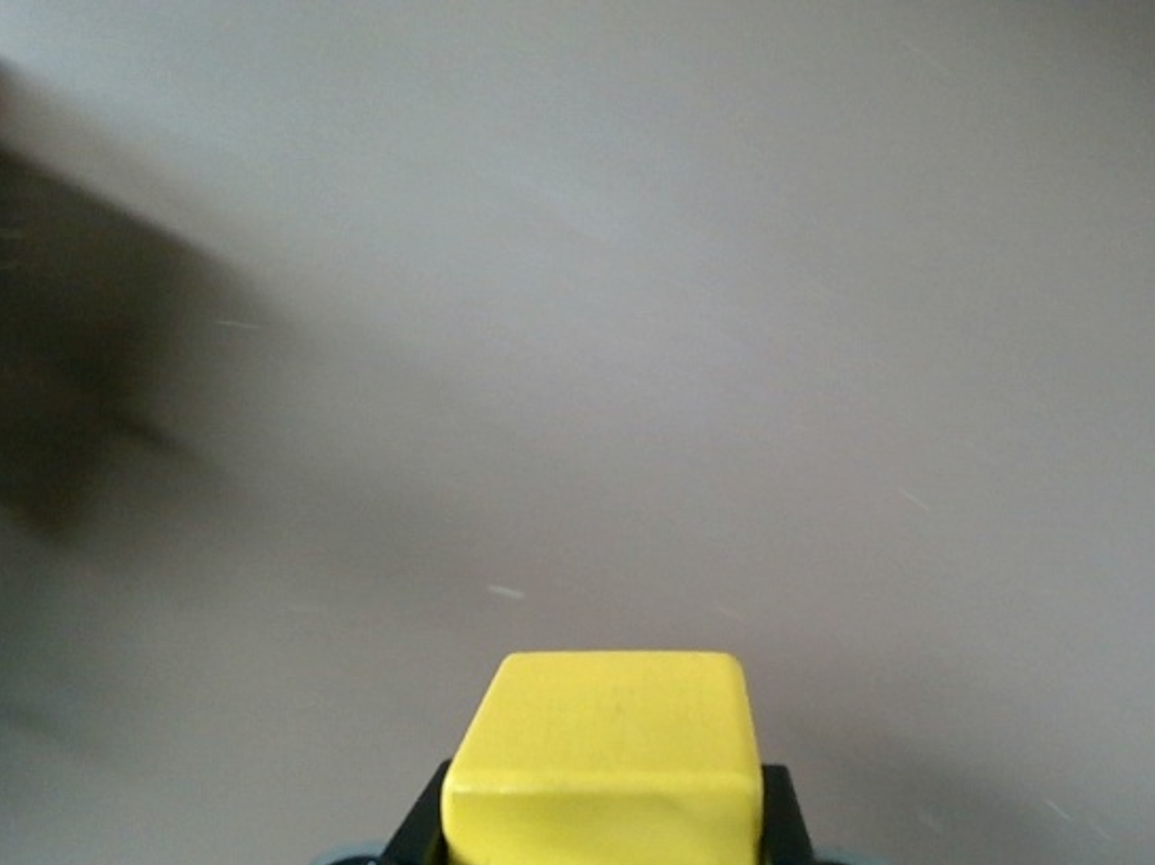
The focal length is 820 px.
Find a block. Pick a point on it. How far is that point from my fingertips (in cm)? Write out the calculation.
Where the fingertips would meet: at (619, 808), depth ~ 16.4 cm
Block: at (606, 777), depth ~ 13.2 cm
Forward = object depth - fingertip depth = 13.2 - 16.4 = -3.2 cm
Right of the fingertips ~ 0.0 cm
Down from the fingertips ~ -1.7 cm
Total distance = sqrt(forward**2 + right**2 + down**2) = sqrt((-3.2)**2 + 0.0**2 + (-1.7)**2) = 3.6 cm
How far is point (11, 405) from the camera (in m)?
0.424
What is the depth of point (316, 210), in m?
0.397
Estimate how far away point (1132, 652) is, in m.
0.354
